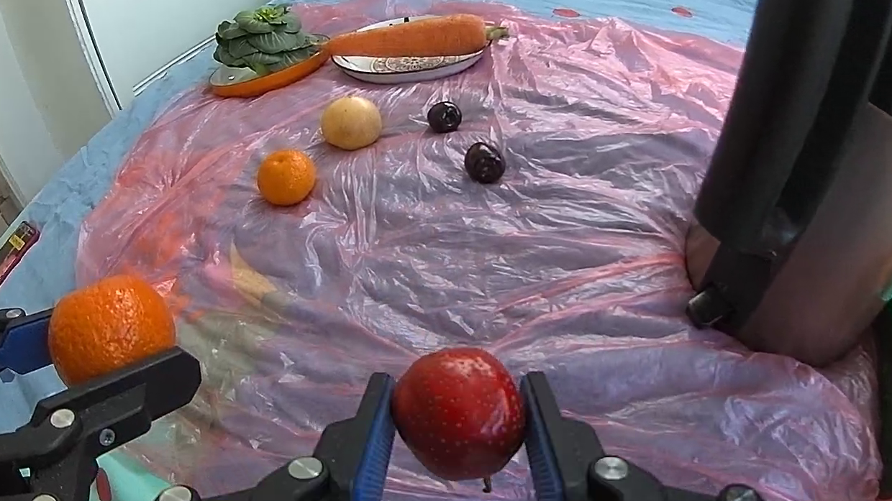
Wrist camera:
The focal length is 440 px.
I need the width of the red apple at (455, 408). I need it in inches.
1.3 in.
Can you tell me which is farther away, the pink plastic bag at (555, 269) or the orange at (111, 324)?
The pink plastic bag.
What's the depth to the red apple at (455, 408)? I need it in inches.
3.8 in.
